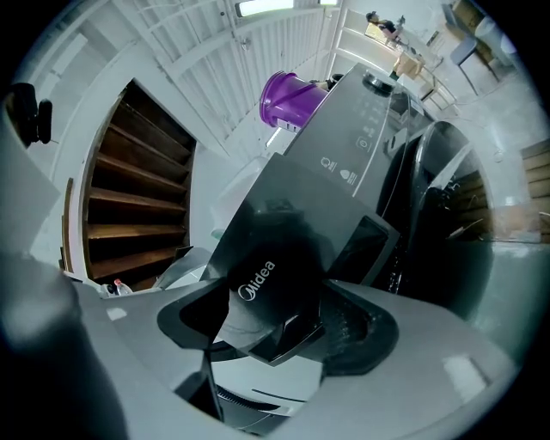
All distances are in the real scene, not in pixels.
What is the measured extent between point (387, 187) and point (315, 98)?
0.265 meters

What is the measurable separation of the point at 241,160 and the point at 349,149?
3.605 m

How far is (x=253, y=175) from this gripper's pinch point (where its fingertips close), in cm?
17.5

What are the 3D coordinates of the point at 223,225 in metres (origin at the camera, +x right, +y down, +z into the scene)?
(-0.079, 0.014, 0.191)

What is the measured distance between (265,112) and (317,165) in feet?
0.907

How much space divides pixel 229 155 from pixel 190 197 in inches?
53.37

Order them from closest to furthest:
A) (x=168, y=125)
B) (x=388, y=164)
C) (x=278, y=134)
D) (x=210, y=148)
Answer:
(x=388, y=164), (x=168, y=125), (x=210, y=148), (x=278, y=134)

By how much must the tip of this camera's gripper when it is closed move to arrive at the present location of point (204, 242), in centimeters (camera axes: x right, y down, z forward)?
(-89.5, 28.7, 143.2)

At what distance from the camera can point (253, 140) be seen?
10.407 feet

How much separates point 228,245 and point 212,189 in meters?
1.755

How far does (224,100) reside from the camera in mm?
1630

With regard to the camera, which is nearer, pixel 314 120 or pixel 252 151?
pixel 314 120

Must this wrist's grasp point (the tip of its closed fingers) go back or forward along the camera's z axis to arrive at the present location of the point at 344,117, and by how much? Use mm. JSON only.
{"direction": "forward", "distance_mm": 32}

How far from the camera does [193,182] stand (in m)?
1.604

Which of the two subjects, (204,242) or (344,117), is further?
(204,242)

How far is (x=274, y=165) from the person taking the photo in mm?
94

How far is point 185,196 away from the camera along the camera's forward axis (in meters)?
1.549

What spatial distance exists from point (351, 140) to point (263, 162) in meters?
0.161

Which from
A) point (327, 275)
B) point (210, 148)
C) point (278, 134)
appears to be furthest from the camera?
point (278, 134)

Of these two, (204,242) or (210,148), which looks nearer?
(204,242)

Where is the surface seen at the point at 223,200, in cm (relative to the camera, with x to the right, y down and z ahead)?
(-8.3, -2.6, 20.6)

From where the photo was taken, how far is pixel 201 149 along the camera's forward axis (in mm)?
1683

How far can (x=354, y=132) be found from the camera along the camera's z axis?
0.443 ft

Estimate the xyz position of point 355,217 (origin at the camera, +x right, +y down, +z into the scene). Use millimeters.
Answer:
(60, 1, 87)

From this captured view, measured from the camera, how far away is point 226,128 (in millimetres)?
2116

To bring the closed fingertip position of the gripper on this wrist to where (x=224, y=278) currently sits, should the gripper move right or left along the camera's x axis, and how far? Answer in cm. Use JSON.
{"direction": "left", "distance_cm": 3.2}

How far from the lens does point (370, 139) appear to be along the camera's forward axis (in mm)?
131
